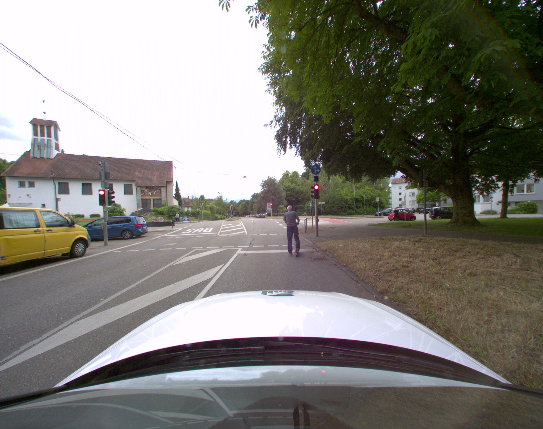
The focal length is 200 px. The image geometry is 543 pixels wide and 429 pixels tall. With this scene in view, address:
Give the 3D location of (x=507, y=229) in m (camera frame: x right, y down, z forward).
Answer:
(10.78, 0.75, 9.44)

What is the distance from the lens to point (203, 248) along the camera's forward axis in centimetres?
903

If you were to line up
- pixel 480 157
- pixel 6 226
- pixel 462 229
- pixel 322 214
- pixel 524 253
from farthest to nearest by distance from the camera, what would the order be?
pixel 322 214 > pixel 480 157 > pixel 462 229 > pixel 6 226 > pixel 524 253

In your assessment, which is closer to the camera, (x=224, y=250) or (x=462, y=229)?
(x=224, y=250)

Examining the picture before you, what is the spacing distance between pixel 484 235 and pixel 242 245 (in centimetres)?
1059

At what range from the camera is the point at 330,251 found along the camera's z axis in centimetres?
679

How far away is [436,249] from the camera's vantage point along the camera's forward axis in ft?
18.4

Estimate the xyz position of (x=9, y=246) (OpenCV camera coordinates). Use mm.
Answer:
(-7540, 934, 5771)

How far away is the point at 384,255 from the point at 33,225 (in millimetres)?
10724

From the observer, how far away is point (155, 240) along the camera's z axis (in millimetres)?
12557

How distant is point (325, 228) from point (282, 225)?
5644mm

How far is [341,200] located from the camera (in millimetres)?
42360

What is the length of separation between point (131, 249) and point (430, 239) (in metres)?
12.7

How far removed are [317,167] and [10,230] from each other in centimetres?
1229

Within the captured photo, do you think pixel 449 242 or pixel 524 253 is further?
pixel 449 242

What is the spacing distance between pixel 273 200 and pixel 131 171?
105 ft

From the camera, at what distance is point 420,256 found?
189 inches

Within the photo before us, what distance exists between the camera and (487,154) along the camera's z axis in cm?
1290

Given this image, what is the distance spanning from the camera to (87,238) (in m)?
8.47

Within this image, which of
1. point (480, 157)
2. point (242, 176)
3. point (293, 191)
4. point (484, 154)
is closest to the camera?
point (484, 154)

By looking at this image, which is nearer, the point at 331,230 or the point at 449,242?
the point at 449,242

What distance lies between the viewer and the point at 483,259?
4.49 metres

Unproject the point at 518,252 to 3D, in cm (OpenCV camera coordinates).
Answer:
(548, 88, 458)
